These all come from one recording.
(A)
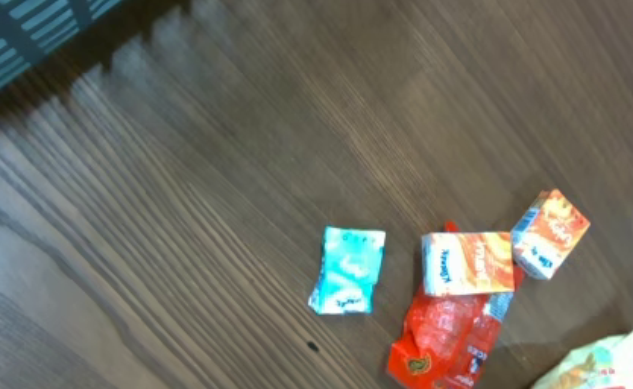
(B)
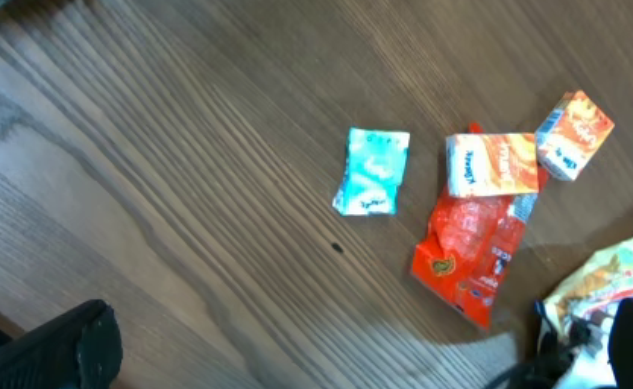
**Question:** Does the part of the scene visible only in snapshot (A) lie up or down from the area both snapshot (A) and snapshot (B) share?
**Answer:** up

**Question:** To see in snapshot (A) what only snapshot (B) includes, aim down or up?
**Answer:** down

